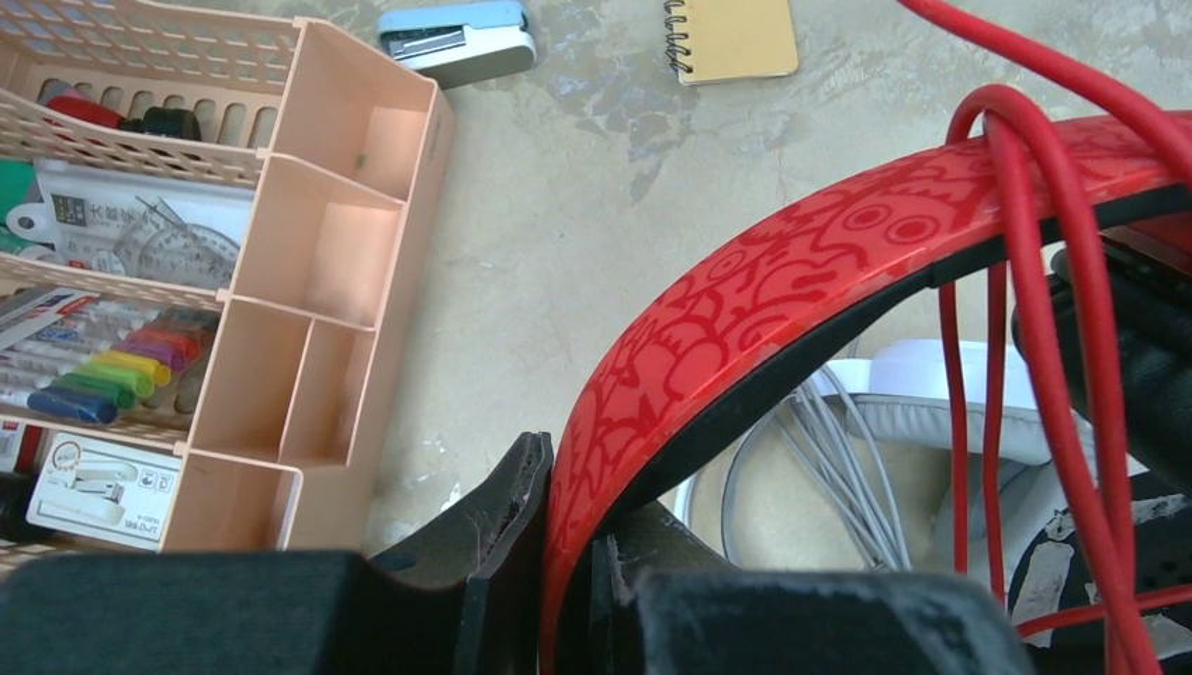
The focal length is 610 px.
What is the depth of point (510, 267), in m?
0.399
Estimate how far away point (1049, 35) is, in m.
0.407
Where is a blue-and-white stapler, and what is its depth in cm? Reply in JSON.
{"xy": [465, 42], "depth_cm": 40.1}
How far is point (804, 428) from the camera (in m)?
0.338
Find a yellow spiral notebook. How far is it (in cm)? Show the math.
Position in the image: (730, 35)
Edges: (667, 43), (794, 35)
Apparent span = √((794 − 667)² + (43 − 35)²) = 127 px
True span ≈ 8.7 cm
Distance from the camera = focal length × true span / apparent span = 610 × 8.7 / 127 = 41.8 cm
